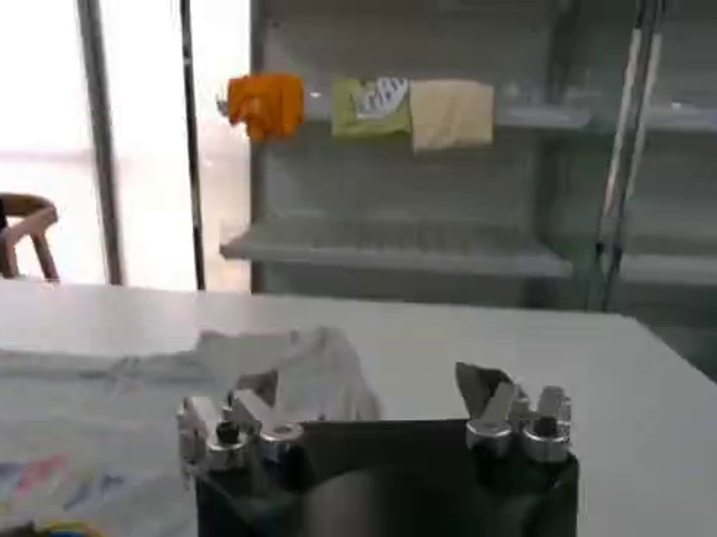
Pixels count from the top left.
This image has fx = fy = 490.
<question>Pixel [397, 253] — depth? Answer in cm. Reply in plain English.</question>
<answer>It's about 126 centimeters away.</answer>
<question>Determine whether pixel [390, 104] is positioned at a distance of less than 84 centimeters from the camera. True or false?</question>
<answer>False</answer>
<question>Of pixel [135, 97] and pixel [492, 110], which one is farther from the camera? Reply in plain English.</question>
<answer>I'd go with pixel [135, 97].</answer>
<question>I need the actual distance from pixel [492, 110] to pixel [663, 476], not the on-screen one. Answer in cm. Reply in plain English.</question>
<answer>Just about 94 centimeters.</answer>
